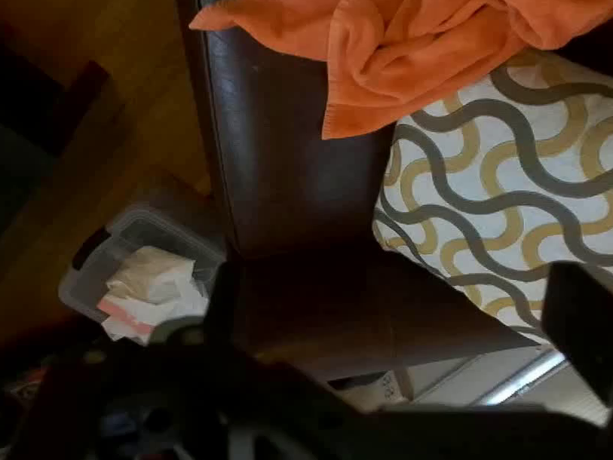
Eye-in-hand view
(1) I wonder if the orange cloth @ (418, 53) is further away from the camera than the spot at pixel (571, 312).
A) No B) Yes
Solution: B)
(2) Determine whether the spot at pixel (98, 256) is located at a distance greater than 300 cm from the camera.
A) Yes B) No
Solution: B)
